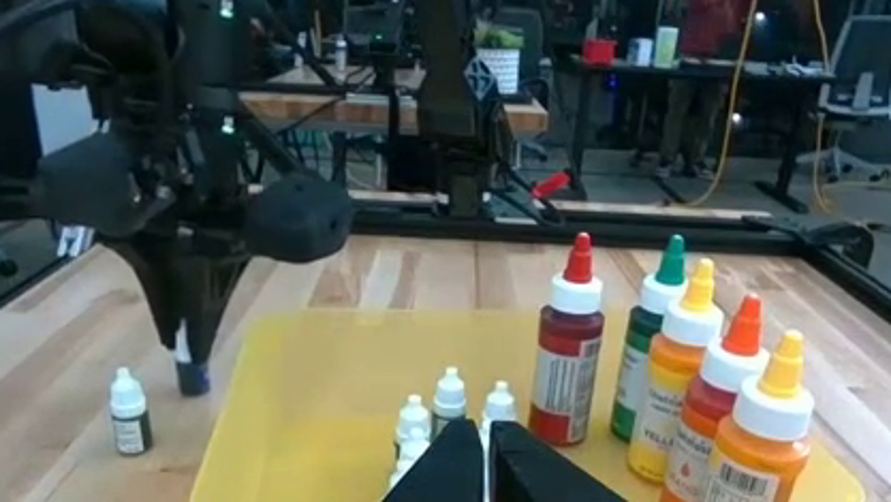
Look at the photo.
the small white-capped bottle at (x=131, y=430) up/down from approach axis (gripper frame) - down 120mm
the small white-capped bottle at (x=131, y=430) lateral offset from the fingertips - left 170mm
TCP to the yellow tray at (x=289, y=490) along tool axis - 211mm
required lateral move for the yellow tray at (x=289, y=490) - left
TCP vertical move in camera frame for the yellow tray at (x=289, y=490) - down
